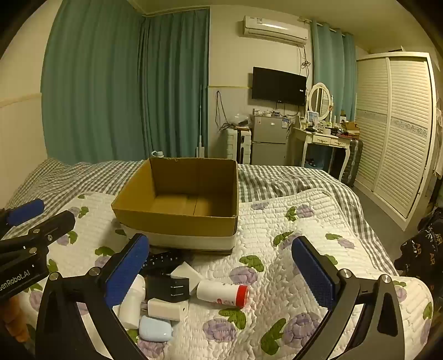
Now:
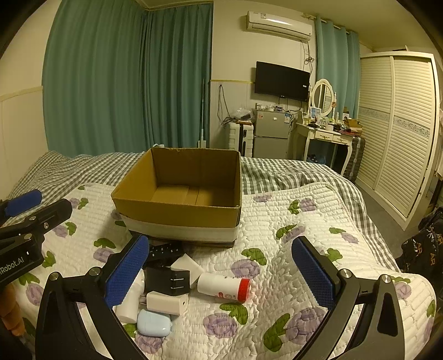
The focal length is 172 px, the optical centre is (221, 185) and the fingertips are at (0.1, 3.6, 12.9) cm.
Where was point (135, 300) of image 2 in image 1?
[136, 307]
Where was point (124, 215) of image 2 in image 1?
[124, 224]
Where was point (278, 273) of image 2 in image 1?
[276, 279]
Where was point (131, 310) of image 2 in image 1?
[133, 316]
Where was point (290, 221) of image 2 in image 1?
[287, 228]
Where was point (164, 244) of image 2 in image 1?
[164, 252]
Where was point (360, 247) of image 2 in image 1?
[356, 252]
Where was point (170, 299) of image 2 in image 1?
[170, 305]
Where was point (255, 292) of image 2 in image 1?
[253, 298]
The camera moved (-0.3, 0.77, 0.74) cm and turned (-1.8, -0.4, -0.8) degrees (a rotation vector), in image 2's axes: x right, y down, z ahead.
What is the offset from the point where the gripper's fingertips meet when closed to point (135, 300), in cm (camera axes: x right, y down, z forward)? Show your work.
Match in image 1: (136, 307)
Lens distortion: too large to triangulate
Depth by eye ≈ 19.3 cm
Right of the camera ≈ -13.2 cm
Down from the camera ≈ 17.6 cm
From the fingertips = (right, down, depth) − fingertips = (-13.2, 17.6, 19.3) − (0.1, 3.6, 12.9) = (-13.3, 14.0, 6.4) cm
Would the fingertips close on that exact spot? no
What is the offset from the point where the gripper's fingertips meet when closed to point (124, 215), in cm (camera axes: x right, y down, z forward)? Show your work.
Match in image 1: (124, 224)
Lens distortion: too large to triangulate
Depth by eye ≈ 26.5 cm
Right of the camera ≈ -17.1 cm
Down from the camera ≈ 5.1 cm
From the fingertips = (right, down, depth) − fingertips = (-17.1, 5.1, 26.5) − (0.1, 3.6, 12.9) = (-17.2, 1.5, 13.6) cm
Would the fingertips close on that exact spot? no
